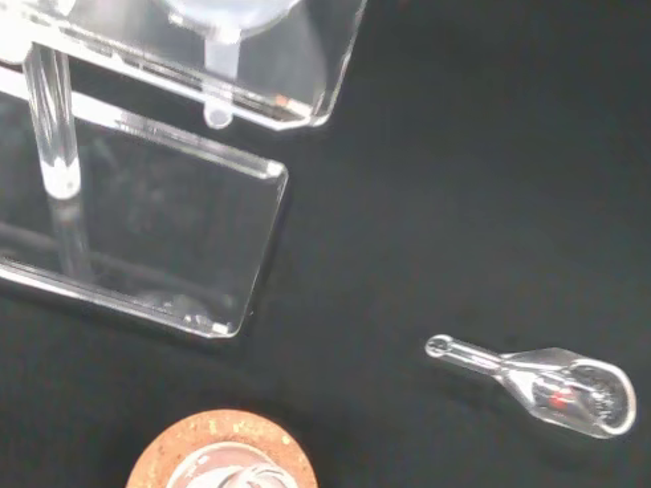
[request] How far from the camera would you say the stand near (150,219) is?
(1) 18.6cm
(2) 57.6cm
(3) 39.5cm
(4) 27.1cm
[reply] (3)
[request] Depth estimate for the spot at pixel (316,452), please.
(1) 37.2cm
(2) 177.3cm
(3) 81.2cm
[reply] (1)
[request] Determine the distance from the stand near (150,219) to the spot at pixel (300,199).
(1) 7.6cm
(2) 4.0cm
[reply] (1)
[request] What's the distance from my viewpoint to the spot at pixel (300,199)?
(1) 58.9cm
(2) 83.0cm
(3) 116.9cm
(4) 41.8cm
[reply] (4)
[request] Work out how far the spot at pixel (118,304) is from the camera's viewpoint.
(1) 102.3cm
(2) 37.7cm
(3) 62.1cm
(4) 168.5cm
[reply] (2)
